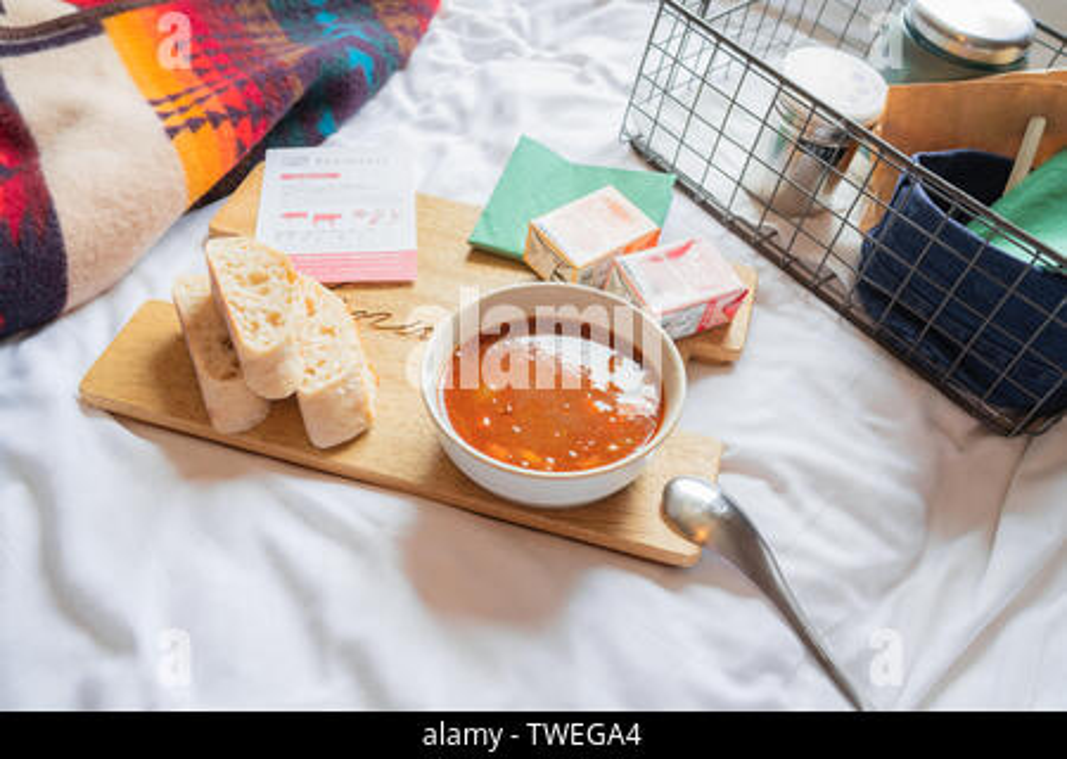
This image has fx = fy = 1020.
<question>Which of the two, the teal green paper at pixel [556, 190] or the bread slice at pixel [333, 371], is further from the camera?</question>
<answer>The teal green paper.</answer>
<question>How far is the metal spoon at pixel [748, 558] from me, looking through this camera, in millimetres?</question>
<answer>515 mm.</answer>
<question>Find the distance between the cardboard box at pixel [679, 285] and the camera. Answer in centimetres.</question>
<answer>58.0 cm.</answer>
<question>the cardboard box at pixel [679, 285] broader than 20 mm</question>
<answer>Yes.</answer>
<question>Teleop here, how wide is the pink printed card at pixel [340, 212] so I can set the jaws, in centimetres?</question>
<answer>10.5 cm.</answer>
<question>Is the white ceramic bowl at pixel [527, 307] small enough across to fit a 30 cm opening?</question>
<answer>Yes.</answer>
